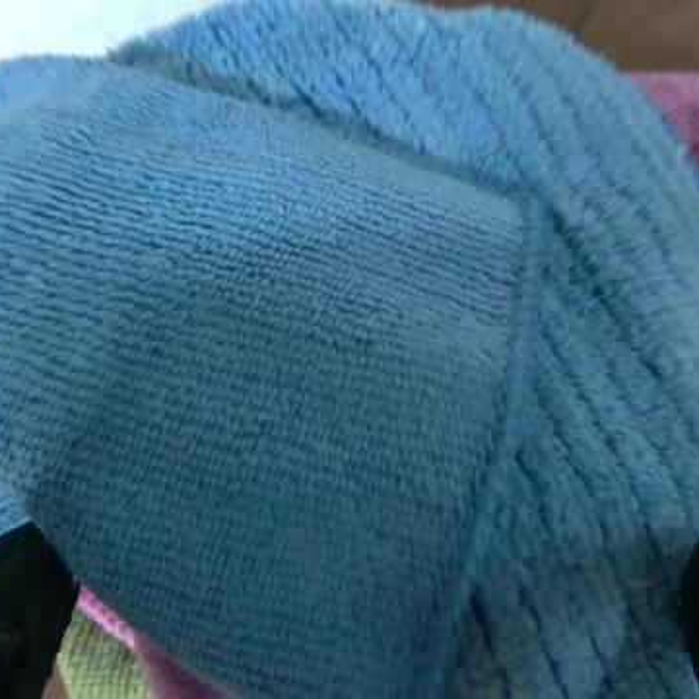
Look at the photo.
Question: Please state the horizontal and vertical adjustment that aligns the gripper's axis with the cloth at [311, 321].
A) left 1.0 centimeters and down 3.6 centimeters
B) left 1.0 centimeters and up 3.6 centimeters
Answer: B

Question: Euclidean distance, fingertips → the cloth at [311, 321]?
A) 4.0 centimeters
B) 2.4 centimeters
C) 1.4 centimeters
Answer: A

